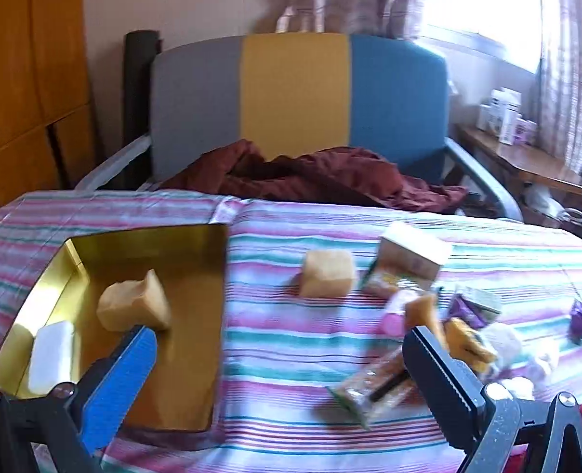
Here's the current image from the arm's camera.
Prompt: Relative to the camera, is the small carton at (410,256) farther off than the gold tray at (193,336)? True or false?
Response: true

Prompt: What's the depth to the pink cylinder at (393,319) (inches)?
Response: 11.7

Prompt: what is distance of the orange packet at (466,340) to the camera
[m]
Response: 0.239

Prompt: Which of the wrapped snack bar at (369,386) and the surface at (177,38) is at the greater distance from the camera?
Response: surface at (177,38)

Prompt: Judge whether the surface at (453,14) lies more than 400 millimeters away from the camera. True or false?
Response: true

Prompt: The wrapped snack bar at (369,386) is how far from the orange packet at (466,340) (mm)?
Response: 105

